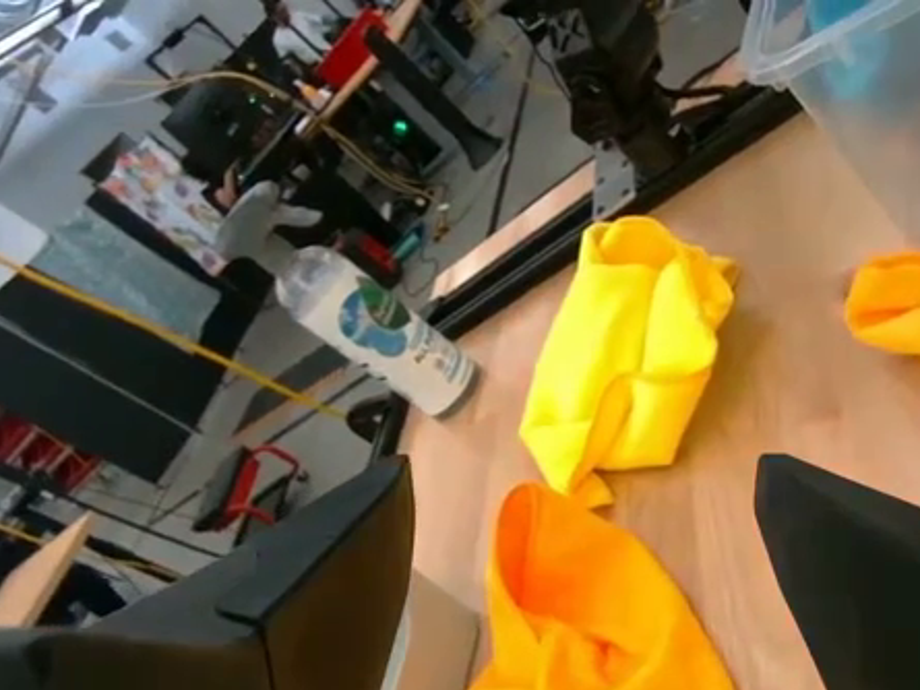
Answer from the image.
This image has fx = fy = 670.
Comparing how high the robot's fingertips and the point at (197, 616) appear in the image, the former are higher.
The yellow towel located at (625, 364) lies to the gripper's right.
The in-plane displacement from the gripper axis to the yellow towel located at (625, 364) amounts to 5.4 cm to the right and 8.6 cm down.
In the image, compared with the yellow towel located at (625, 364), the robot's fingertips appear lower.
